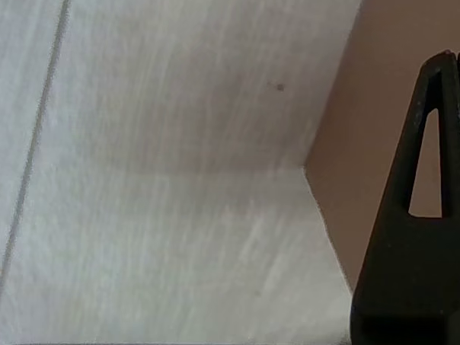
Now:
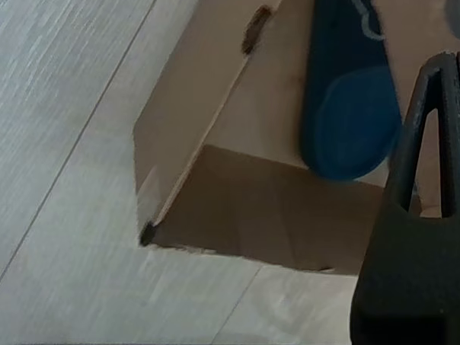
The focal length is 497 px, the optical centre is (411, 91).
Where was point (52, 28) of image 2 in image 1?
out of view
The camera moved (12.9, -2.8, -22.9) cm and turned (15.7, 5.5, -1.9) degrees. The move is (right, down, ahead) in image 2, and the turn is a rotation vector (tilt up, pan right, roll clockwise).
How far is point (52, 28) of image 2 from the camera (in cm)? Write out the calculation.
Match in image 1: out of view, so can't triangulate
Estimated depth ≈ 35.7 cm
